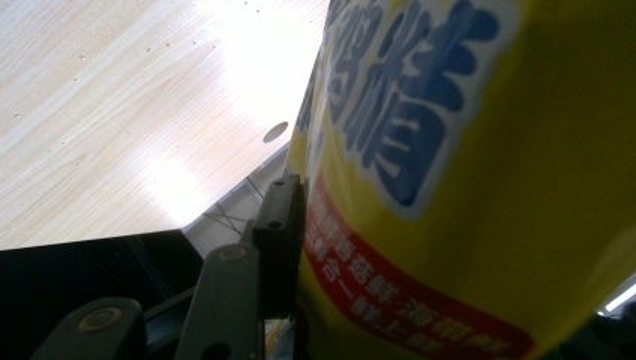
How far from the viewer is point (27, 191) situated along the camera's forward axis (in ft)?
0.849

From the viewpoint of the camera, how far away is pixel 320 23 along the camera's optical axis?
0.342 m

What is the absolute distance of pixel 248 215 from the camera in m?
1.691

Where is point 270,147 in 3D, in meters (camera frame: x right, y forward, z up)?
(-0.082, 0.572, 0.056)

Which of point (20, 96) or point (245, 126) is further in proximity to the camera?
point (245, 126)

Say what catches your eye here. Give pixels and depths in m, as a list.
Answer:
- pouch (464, 186): 0.048 m

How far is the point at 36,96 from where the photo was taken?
198 millimetres

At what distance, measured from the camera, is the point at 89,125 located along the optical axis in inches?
9.63

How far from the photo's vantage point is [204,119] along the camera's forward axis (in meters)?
0.348

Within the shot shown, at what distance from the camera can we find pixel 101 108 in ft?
0.787

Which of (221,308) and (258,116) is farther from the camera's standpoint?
(258,116)

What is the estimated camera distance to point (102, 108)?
241 millimetres

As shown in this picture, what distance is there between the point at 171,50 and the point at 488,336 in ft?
0.846

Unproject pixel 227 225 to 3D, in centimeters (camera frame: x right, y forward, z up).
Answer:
(-45.9, 165.8, -23.3)

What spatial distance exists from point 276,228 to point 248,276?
0.019 metres

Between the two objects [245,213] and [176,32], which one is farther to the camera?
[245,213]

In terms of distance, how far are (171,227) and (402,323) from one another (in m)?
0.570

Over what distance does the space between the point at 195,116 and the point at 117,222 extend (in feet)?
0.623
